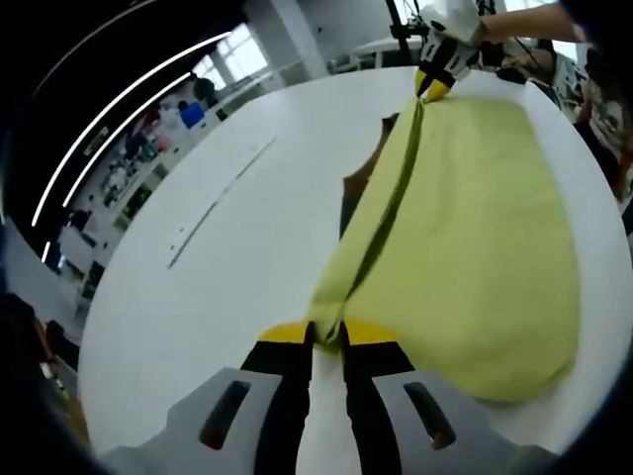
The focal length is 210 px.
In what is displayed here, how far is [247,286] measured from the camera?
0.17 metres

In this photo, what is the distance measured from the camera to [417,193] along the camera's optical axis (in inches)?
6.22

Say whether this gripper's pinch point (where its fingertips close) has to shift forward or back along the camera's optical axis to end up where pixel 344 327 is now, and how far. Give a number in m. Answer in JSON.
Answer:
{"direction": "back", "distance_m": 0.020}

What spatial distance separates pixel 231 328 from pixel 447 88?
39.5 cm

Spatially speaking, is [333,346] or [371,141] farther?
[371,141]

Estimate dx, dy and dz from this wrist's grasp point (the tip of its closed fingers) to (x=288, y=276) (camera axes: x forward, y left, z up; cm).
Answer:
(4.0, 2.7, 1.6)

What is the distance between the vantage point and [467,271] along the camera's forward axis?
10.8 cm

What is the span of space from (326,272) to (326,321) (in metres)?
0.03

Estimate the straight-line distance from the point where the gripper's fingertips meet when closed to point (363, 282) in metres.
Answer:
0.03

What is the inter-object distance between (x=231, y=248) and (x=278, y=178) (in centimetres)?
10.7

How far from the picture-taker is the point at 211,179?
36.2cm

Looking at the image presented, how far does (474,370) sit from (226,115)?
390.0 centimetres

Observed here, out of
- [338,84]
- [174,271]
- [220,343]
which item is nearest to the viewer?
[220,343]

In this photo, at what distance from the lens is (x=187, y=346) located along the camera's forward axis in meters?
0.15

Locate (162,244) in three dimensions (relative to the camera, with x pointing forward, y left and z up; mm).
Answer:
(295, 294, -21)

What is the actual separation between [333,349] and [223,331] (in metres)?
0.10

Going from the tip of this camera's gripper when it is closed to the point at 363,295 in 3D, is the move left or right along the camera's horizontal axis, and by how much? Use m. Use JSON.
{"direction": "right", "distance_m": 0.026}

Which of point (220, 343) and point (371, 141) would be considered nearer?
point (220, 343)

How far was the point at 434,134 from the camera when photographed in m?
0.20

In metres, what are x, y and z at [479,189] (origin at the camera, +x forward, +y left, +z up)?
(0.136, -0.126, 0.036)

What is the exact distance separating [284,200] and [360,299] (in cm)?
14.3

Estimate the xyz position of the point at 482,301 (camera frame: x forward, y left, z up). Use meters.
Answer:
(0.094, -0.093, -0.040)

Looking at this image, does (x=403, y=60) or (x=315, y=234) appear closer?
(x=315, y=234)

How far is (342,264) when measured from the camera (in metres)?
0.14

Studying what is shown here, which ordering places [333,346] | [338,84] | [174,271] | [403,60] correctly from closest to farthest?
[333,346]
[174,271]
[338,84]
[403,60]

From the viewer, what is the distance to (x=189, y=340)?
15.7 centimetres

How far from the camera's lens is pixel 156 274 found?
25.0 centimetres
